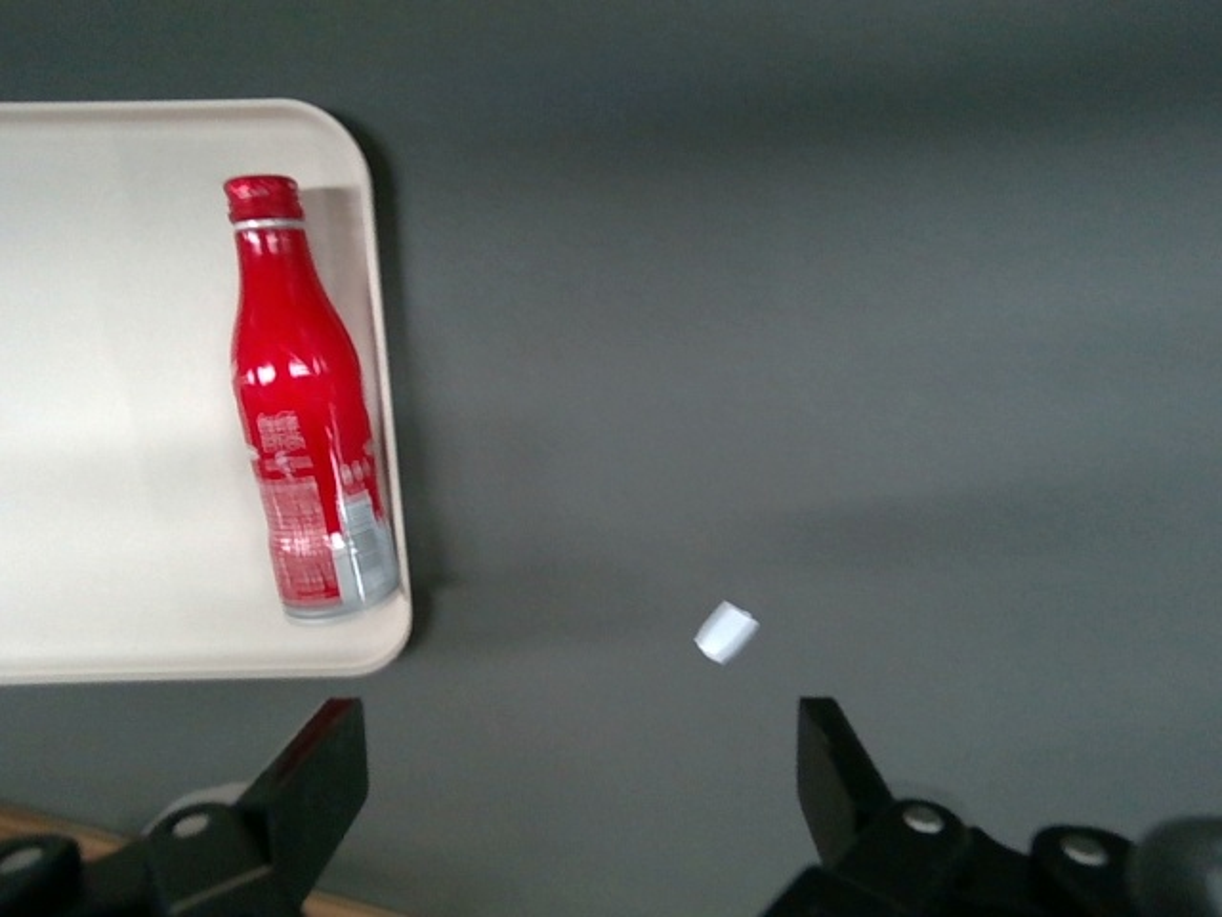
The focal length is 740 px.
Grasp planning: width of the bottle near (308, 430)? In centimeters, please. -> Around 4.8 cm.
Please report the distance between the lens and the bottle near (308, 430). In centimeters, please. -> Around 30.2 cm.
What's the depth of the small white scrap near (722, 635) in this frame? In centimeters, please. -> Around 37.8 cm.
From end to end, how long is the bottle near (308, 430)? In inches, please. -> Around 7.2 in.
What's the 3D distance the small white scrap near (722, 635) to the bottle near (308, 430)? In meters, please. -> Around 0.221 m.
